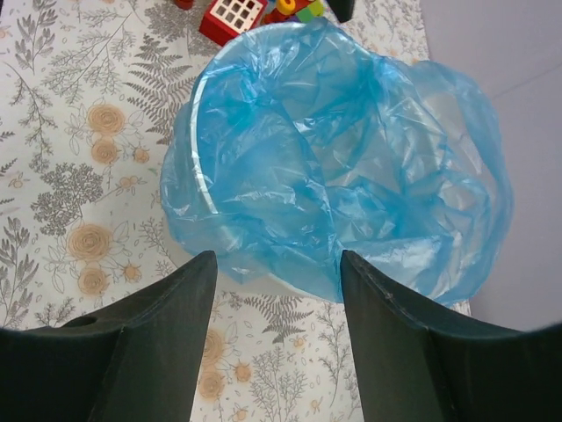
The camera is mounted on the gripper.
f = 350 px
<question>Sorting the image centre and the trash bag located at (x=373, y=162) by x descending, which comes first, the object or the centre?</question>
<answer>the object</answer>
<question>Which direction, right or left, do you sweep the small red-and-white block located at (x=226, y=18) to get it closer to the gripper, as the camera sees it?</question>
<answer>right</answer>
